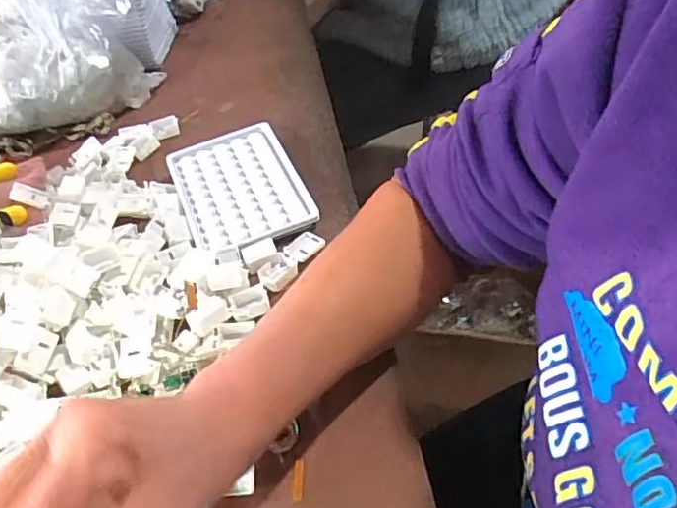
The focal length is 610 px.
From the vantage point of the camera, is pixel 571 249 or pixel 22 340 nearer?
pixel 571 249

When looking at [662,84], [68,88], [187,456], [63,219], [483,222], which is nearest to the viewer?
[662,84]

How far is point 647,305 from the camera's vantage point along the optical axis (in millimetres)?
233

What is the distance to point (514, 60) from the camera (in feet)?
1.01

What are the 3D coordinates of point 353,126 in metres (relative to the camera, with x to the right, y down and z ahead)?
(0.022, -0.200, 0.946)

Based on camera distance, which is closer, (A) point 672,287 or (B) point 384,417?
(A) point 672,287

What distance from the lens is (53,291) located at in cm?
39.6

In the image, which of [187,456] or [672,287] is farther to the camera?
[187,456]

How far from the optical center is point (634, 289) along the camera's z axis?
0.792 ft

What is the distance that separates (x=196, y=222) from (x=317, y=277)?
0.16 meters

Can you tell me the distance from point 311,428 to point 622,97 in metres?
0.23

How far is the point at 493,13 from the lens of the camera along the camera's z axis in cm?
87.9

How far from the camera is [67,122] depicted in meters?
0.58

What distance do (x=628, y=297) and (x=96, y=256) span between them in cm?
33.0

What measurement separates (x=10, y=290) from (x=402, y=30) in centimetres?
69.6

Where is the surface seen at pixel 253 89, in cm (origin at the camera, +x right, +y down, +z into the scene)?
(-8.4, -16.2, 59.1)

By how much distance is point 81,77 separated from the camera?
0.57 meters

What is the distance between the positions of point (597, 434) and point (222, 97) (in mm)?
463

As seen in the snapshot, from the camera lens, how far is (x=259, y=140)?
1.724 feet

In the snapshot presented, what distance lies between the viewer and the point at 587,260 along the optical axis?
27.3 centimetres

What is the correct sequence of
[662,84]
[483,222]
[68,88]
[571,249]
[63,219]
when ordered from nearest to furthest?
[662,84] → [571,249] → [483,222] → [63,219] → [68,88]

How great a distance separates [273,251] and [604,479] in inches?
10.09

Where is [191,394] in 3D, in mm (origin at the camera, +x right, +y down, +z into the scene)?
(-69, 65, 284)
